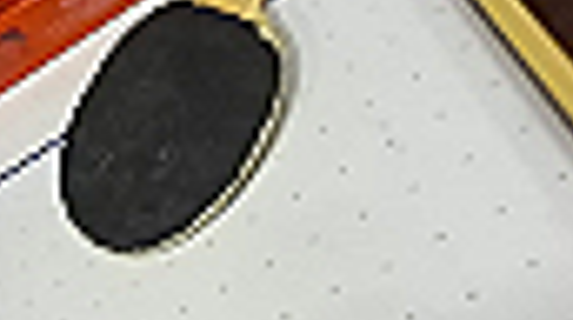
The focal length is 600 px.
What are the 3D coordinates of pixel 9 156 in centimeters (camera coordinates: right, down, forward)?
(-19.3, -0.2, 41.7)

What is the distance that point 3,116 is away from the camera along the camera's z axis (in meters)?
0.44

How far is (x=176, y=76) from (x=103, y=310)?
0.449 ft

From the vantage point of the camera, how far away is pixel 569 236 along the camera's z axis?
0.726 feet

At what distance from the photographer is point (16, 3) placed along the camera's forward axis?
1.304 ft

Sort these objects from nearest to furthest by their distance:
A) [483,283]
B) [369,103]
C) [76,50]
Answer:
[483,283] → [369,103] → [76,50]

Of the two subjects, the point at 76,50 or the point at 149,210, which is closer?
the point at 149,210

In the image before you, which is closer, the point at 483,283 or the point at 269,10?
the point at 483,283

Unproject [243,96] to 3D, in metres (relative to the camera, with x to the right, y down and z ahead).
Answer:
(-0.023, -0.033, 0.317)

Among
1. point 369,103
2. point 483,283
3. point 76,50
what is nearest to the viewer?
point 483,283

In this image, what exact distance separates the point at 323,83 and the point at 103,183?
0.464ft

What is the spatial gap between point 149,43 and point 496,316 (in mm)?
258

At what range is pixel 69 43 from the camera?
427 mm

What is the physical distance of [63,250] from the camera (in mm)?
355

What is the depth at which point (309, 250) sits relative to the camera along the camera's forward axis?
10.76 inches

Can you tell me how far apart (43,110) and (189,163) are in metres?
0.16

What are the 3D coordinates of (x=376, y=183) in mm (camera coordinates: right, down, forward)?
(40, 10, 270)

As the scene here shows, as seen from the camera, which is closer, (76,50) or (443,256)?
(443,256)

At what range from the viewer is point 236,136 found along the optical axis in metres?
0.31

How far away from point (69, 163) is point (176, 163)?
0.09 metres

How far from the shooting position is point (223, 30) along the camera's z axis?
1.131ft

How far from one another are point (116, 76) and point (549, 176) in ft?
0.86

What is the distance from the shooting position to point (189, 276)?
11.84 inches
